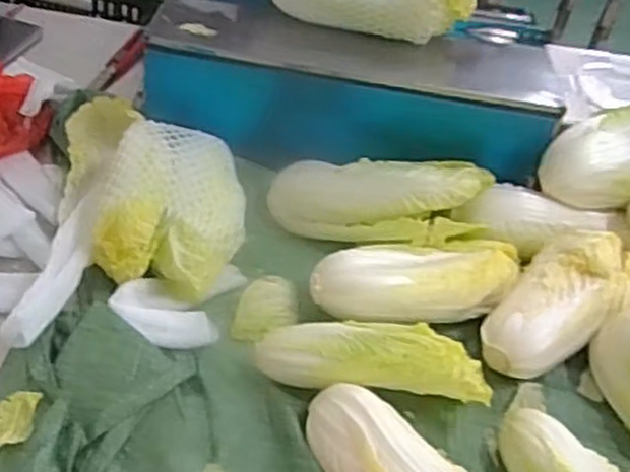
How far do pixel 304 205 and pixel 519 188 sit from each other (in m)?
0.259

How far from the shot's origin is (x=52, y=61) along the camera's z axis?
1211mm

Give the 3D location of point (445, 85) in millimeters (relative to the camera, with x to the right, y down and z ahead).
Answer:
(165, -193, 1011)

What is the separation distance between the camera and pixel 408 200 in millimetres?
865

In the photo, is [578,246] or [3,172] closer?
[578,246]

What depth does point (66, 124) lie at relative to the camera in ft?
3.021

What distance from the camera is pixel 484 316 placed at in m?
0.819

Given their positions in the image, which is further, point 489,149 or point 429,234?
point 489,149

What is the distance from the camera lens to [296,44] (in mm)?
1019

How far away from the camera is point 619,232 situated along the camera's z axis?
90.6 centimetres

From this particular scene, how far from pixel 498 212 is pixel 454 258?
0.119m

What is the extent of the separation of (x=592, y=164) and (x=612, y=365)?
0.238m

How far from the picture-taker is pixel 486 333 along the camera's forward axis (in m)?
0.794

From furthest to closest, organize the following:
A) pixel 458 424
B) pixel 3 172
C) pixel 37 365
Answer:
pixel 3 172, pixel 458 424, pixel 37 365

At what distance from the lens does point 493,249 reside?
84.6 cm

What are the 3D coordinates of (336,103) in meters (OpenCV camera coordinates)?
(0.027, -0.171, 0.999)

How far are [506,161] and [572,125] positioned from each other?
8.5 centimetres

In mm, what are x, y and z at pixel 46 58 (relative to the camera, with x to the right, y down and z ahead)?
(-434, -288, 1203)

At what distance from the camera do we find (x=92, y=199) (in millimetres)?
834

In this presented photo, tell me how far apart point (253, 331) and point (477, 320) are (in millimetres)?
237

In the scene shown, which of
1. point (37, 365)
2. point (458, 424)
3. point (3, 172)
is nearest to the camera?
point (37, 365)

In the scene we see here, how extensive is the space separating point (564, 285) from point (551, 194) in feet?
0.496
